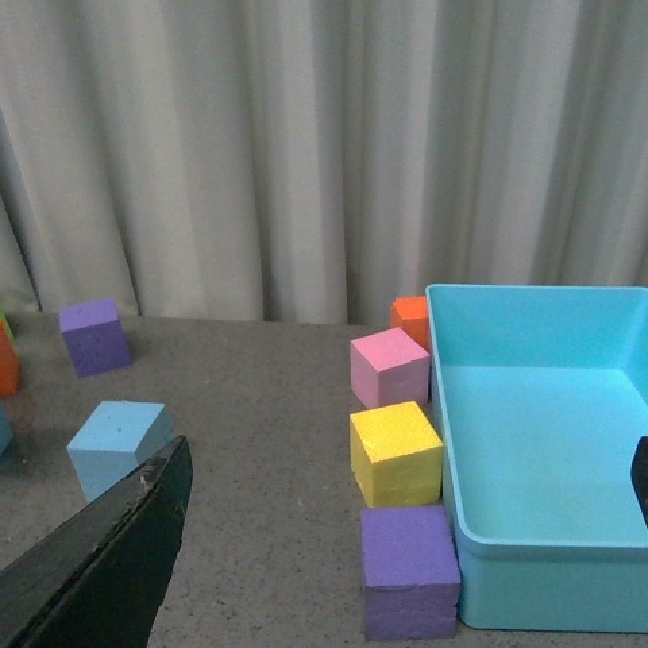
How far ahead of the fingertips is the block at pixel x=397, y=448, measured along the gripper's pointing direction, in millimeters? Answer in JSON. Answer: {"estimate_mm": 237}
